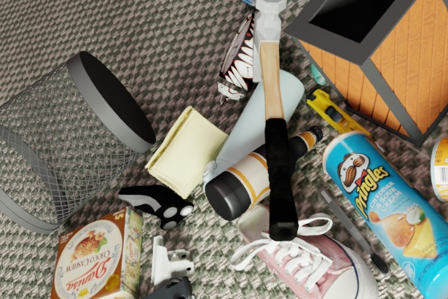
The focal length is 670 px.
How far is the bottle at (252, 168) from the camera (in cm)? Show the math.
Opposite edges: (212, 206), (322, 131)
Real size across the view ≈ 17.6 cm
Size in pixels = √((322 − 212)² + (206 − 131)²) = 133 px
Depth = focal length × real size ÷ size in pixels = 670 × 17.6 ÷ 133 = 88.7 cm
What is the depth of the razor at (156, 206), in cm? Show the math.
Opposite edges: (122, 188), (175, 226)
Real size across the view ≈ 10.1 cm
Size in pixels = √((175 − 122)² + (226 − 188)²) = 65 px
Depth = focal length × real size ÷ size in pixels = 670 × 10.1 ÷ 65 = 104.1 cm
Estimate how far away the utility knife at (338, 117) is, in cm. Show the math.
Opposite edges: (314, 88), (370, 140)
Real size across the view ≈ 10.5 cm
Size in pixels = √((370 − 314)² + (140 − 88)²) = 76 px
Depth = focal length × real size ÷ size in pixels = 670 × 10.5 ÷ 76 = 92.6 cm
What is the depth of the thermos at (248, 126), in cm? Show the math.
Opposite edges: (283, 70), (221, 173)
Real size across the view ≈ 17.1 cm
Size in pixels = √((283 − 221)² + (173 − 70)²) = 120 px
Depth = focal length × real size ÷ size in pixels = 670 × 17.1 ÷ 120 = 95.5 cm
